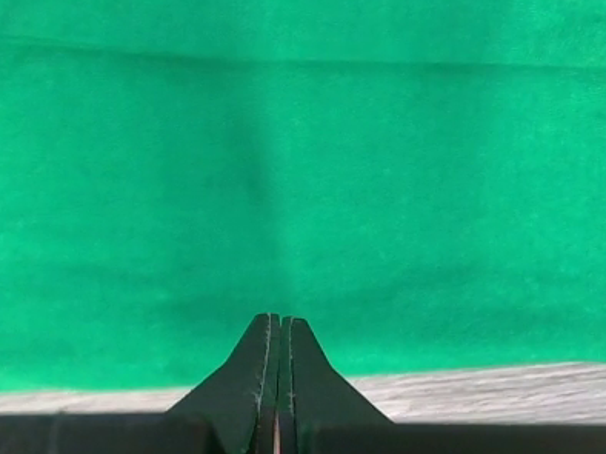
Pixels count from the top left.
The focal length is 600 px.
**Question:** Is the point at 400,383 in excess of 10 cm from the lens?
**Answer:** yes

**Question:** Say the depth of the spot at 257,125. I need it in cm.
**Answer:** 15.9

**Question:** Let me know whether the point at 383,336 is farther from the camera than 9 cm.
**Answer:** yes

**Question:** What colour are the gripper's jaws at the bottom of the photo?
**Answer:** Black or very dark grey

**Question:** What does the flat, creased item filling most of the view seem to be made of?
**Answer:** Fabric

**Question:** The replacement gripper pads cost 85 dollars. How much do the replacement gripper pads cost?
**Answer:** 85 dollars

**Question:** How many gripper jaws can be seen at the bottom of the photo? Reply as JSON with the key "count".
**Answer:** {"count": 2}

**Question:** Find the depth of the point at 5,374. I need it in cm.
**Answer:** 18.0

